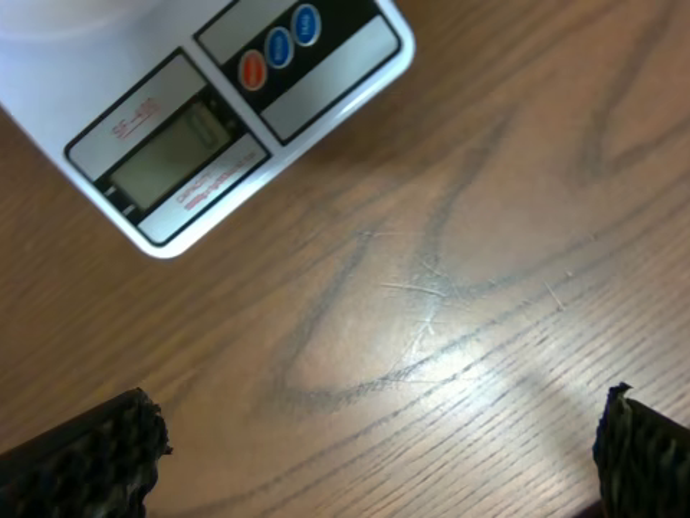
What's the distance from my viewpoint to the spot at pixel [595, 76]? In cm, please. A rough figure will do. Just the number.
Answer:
21
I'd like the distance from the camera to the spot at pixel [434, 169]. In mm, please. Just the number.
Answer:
218
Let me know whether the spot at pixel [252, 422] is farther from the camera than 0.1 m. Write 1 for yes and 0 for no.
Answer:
1
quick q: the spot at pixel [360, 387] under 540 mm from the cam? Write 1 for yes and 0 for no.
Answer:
1
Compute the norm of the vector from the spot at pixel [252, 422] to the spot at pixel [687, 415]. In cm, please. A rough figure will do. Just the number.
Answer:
23
